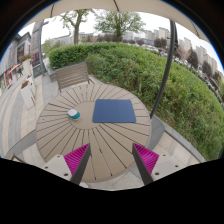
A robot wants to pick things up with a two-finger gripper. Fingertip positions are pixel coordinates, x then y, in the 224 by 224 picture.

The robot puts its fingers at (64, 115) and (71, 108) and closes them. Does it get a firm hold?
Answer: No

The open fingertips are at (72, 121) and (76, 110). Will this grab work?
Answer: Yes

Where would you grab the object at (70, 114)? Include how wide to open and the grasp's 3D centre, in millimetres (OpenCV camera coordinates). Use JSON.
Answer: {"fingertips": [[67, 118], [77, 110]], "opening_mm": 87, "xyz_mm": [-246, 17, 508]}

